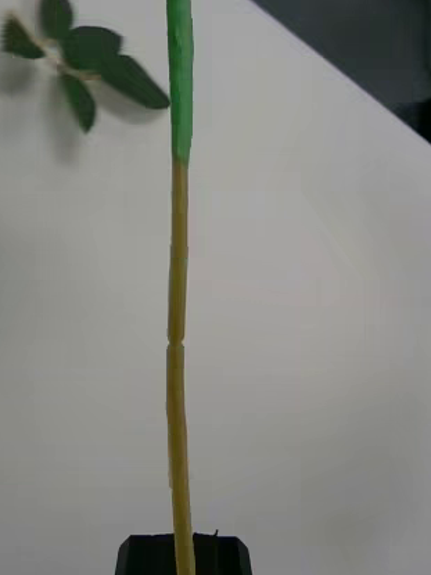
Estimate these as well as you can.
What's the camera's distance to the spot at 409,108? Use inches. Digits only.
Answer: 97.0
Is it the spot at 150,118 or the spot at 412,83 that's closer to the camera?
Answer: spot at 150,118
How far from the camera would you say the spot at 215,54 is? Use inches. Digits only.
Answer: 18.9
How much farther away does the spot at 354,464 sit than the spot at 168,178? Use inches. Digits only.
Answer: 6.3
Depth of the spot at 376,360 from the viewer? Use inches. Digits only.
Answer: 25.2
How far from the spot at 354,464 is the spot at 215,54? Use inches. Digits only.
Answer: 17.3
